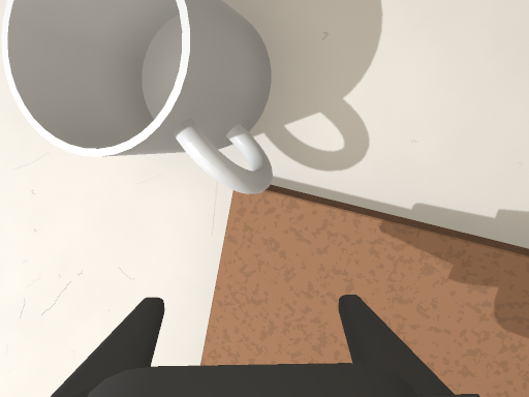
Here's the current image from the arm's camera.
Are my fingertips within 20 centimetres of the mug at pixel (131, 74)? yep
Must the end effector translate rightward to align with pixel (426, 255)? yep
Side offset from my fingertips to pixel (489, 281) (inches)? right 4 inches
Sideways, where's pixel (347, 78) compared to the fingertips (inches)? right 2 inches
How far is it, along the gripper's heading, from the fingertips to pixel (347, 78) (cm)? roughly 12 centimetres
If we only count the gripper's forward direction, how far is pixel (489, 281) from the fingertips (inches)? roughly 2 inches
